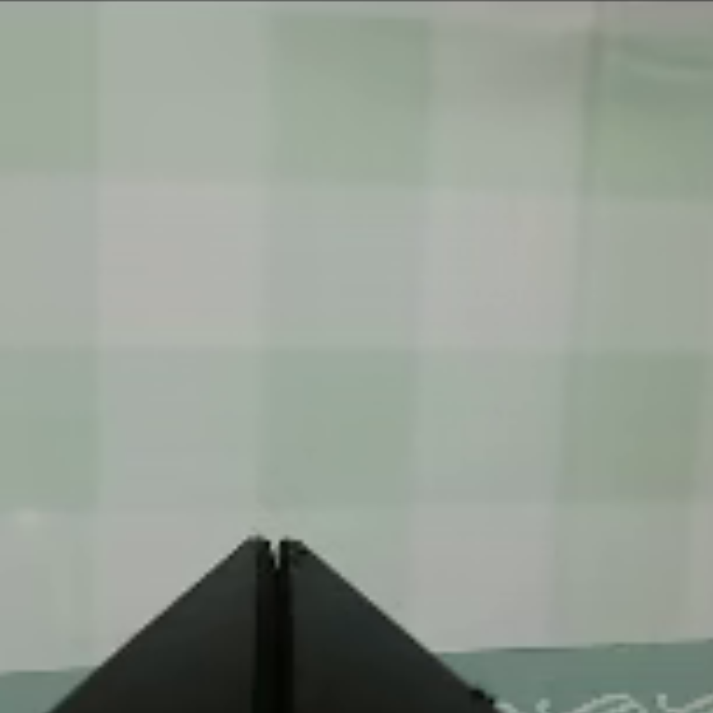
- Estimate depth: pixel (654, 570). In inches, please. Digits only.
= 12.0
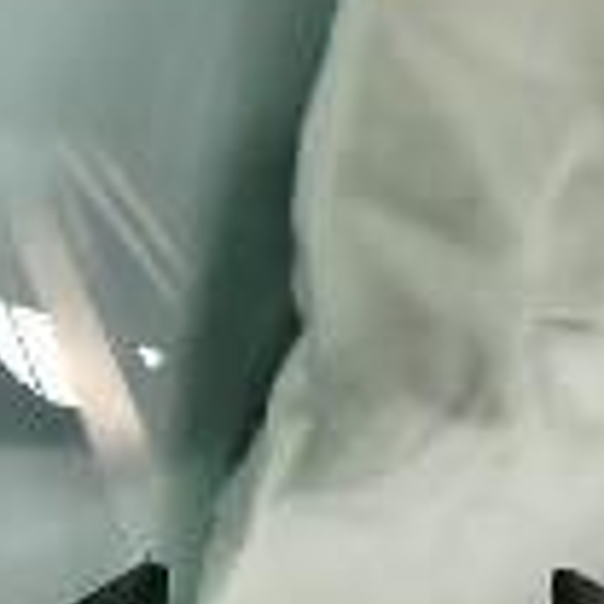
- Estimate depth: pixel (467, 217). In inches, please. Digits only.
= 7.2
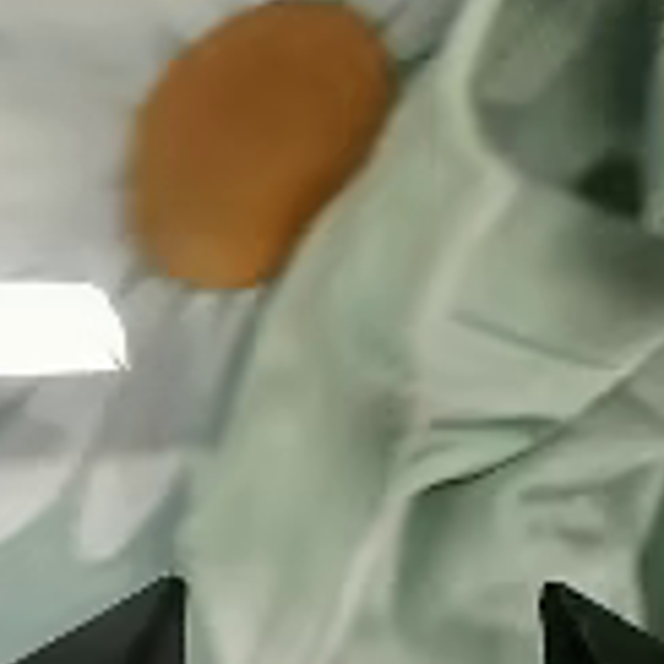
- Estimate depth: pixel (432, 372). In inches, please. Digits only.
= 8.0
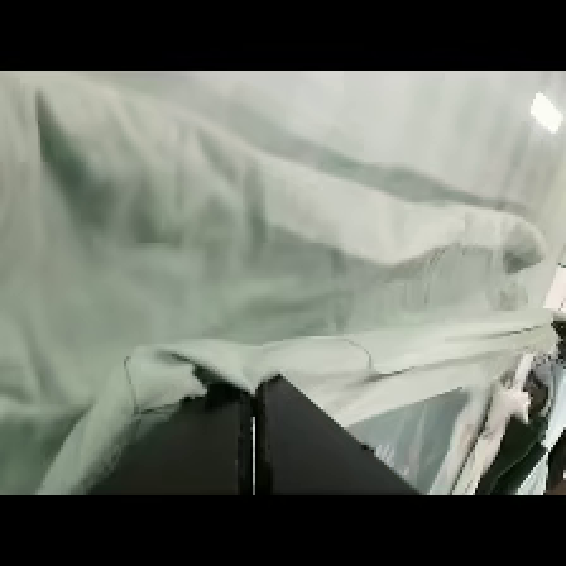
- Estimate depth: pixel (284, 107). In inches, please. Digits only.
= 11.0
